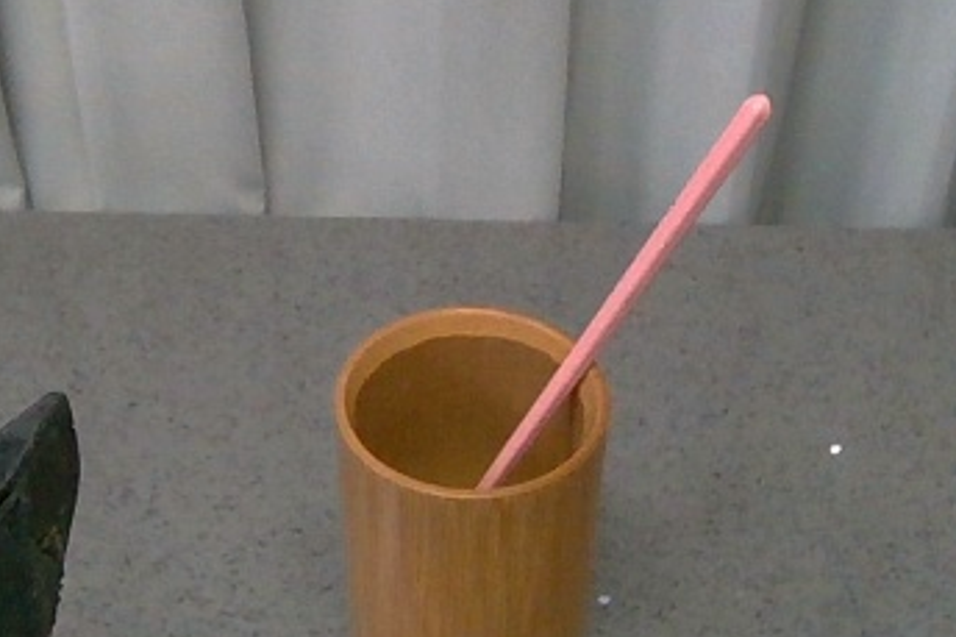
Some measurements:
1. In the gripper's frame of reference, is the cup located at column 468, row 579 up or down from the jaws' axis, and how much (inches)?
For the arm to point straight at the cup located at column 468, row 579, its up/down shift in the end effector's frame is 7.3 in down.
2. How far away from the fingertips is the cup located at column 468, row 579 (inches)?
Measured from the fingertips, the cup located at column 468, row 579 is 9.0 in away.
